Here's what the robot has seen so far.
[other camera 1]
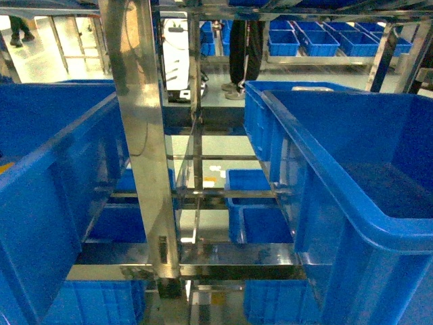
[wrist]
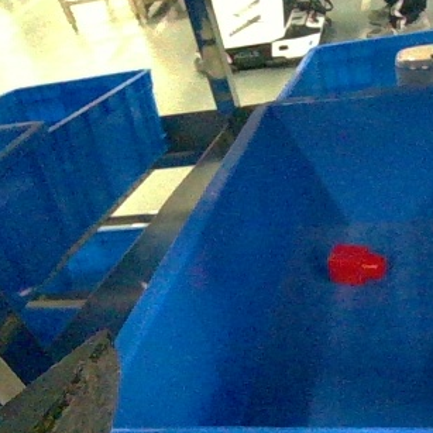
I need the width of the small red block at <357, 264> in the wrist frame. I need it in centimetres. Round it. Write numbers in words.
Five centimetres.
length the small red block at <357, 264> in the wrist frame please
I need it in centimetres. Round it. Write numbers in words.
Seven centimetres.
